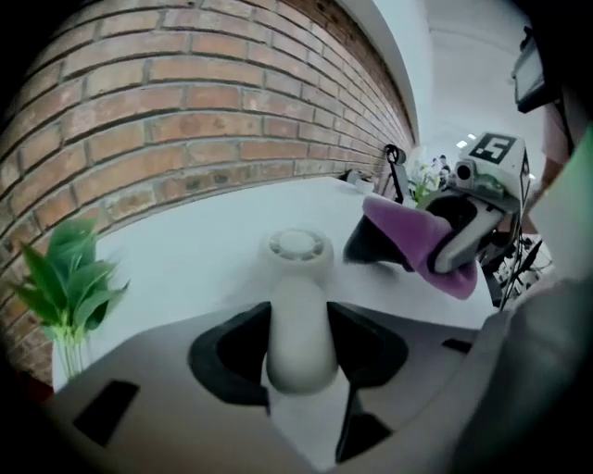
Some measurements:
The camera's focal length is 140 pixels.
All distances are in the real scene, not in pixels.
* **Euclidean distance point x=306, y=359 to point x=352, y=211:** 12 inches
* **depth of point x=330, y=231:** 9 inches
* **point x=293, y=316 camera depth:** 3 inches
